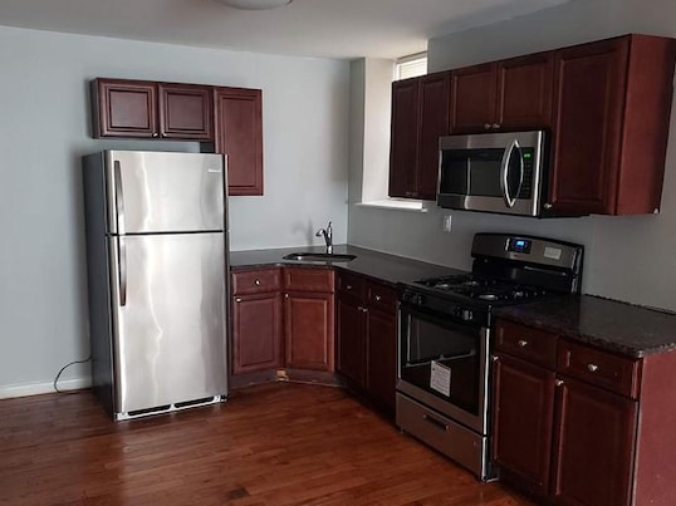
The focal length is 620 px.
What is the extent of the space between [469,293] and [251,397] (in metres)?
1.76

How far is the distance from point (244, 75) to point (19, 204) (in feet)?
5.85

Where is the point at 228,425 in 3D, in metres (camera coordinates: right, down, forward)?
(-0.66, 1.03, 3.68)

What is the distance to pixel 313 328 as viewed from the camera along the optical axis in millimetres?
4286

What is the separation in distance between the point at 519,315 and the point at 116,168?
2313 millimetres

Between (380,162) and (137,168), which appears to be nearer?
(137,168)

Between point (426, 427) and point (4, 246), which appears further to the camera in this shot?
point (4, 246)

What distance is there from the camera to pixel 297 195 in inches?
193

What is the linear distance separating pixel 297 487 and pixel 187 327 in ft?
4.36

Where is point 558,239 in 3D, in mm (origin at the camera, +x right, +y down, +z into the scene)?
(1165, -73, 3262)

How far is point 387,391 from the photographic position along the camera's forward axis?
3695 mm

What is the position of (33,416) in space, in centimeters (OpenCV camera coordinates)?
(-186, 100, 377)

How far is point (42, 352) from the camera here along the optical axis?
4.13 metres

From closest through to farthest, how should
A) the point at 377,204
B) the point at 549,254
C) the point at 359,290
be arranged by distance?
the point at 549,254 < the point at 359,290 < the point at 377,204

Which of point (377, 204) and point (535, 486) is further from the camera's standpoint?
point (377, 204)

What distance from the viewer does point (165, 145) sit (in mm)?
4357

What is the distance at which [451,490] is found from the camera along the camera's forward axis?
293cm

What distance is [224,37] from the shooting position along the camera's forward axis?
13.3 ft

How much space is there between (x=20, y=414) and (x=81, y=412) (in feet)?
1.16

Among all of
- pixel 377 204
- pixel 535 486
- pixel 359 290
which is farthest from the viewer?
pixel 377 204

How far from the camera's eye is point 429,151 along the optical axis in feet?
12.1

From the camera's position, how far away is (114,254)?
3.58 m

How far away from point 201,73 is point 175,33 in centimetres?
50
